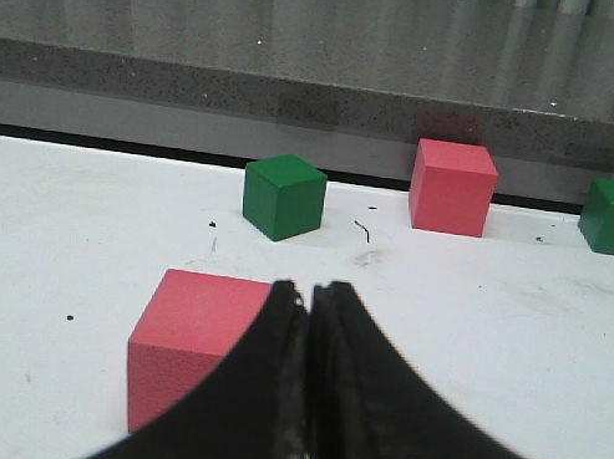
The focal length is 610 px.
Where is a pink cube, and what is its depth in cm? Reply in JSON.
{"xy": [194, 340], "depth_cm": 28.3}
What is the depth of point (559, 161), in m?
0.561
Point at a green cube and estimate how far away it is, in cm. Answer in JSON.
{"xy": [283, 197], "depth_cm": 46.3}
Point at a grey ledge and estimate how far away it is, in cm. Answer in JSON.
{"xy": [294, 65], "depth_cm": 58.6}
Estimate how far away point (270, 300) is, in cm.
11.4
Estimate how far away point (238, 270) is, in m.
0.439
